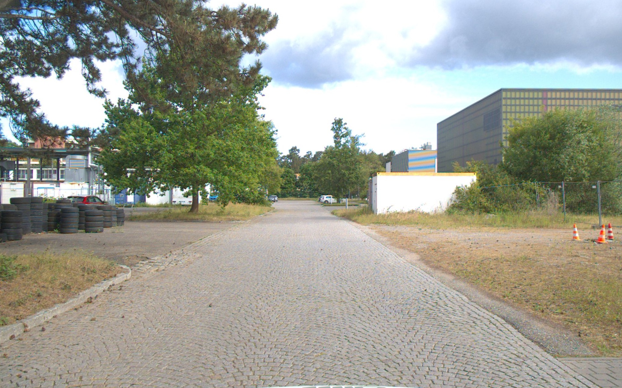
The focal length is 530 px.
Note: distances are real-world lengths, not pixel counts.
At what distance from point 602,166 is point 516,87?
17645mm

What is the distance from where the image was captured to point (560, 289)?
8.82 meters

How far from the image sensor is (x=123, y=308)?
288 inches

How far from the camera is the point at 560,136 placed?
31942 millimetres

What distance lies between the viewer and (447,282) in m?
9.30

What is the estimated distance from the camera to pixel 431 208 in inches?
1269

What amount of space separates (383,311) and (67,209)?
16552 millimetres

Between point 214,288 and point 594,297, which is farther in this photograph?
point 214,288

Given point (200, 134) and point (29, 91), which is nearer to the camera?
point (29, 91)

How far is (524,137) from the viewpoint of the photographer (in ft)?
110

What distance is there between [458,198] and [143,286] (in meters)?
26.0

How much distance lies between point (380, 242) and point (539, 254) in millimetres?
5256

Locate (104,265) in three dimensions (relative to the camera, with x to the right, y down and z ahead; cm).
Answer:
(-383, 127, 984)

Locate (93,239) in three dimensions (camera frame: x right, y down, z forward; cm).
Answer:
(-721, 144, 1762)

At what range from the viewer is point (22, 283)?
7.71m

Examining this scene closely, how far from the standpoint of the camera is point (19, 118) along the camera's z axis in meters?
12.7

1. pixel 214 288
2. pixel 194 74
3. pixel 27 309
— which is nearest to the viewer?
pixel 27 309

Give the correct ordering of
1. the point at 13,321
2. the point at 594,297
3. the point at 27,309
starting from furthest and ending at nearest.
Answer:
1. the point at 594,297
2. the point at 27,309
3. the point at 13,321

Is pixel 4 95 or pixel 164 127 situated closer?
pixel 4 95

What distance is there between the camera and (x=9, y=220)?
17.2 m

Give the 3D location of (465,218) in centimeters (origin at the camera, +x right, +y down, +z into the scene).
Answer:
(849, 127, 2906)

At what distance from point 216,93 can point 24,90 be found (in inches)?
187

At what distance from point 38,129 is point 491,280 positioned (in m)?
11.4
